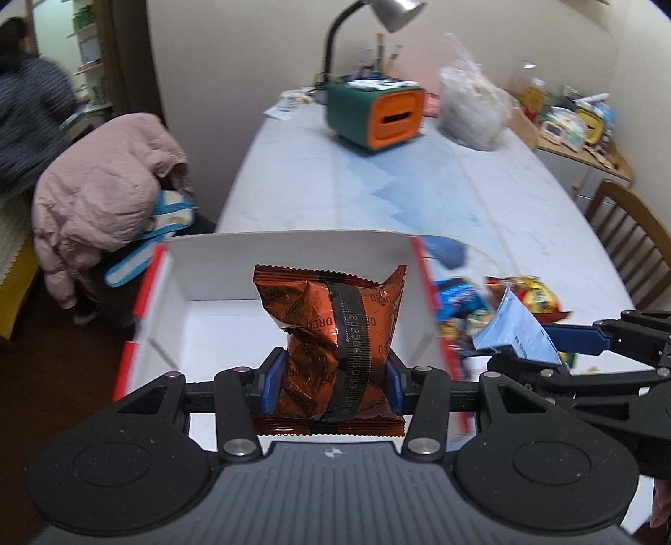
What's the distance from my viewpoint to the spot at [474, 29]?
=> 724mm
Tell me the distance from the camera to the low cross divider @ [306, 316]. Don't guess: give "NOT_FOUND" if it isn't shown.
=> NOT_FOUND
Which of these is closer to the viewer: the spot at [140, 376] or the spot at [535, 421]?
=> The spot at [535, 421]
